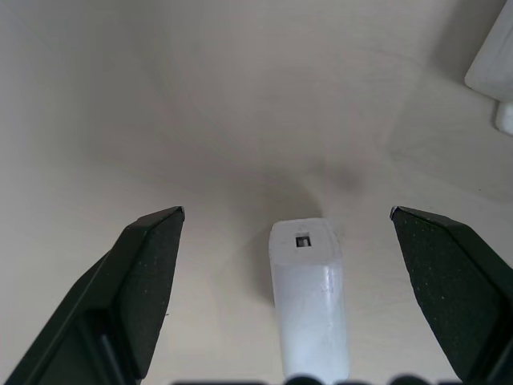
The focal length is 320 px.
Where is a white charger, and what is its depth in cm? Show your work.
Pixel: (305, 256)
Edges: (276, 306), (342, 298)
Size in the image = sqrt((342 - 276)^2 + (306 - 298)^2) = 66 px
Actual size: about 2.2 cm
Distance = focal length * actual size / size in the image = 320 * 2.2 / 66 = 10.7 cm
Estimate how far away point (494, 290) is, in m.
0.061
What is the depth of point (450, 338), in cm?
7.4
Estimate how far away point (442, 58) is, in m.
0.102
